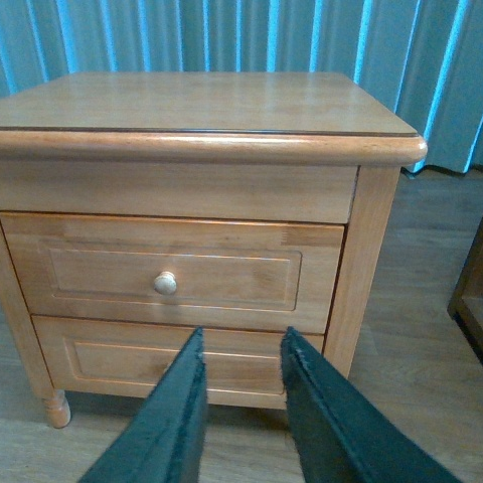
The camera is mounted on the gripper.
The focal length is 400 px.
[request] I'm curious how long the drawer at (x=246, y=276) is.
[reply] around 36.4 cm
